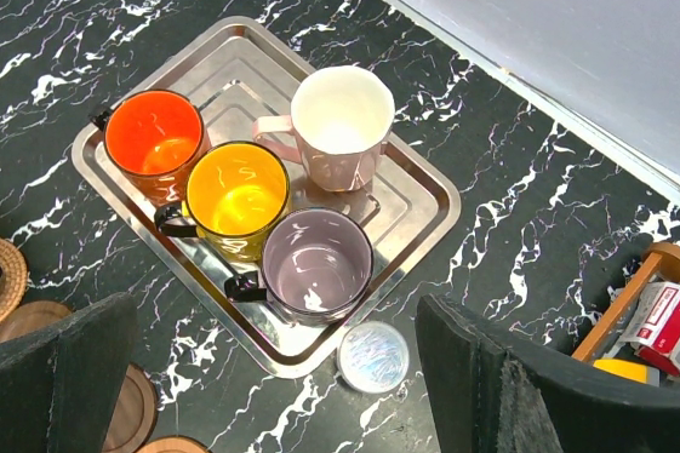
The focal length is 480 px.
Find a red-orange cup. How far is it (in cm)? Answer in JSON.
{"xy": [156, 137], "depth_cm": 47.9}
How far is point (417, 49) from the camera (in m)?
0.538
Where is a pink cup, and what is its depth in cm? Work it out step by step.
Location: (342, 107)
Opposite edges: (296, 94), (381, 154)
Apparent size = √((381 - 296)² + (154 - 94)²) = 104 px
Actual size ≈ 8.6 cm
Distance from the camera = focal length · actual size / apparent size = 480 · 8.6 / 104 = 39.7 cm
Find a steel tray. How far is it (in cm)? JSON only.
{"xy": [236, 70], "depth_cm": 53.4}
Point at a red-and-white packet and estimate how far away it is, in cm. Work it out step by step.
Location: (657, 328)
Opposite edges: (654, 282), (654, 366)
Apparent size = 366 - 282 = 84 px
Actual size ≈ 7.6 cm
Distance from the camera = focal length · actual size / apparent size = 480 · 7.6 / 84 = 43.4 cm
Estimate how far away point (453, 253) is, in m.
0.466
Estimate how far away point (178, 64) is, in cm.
52.9
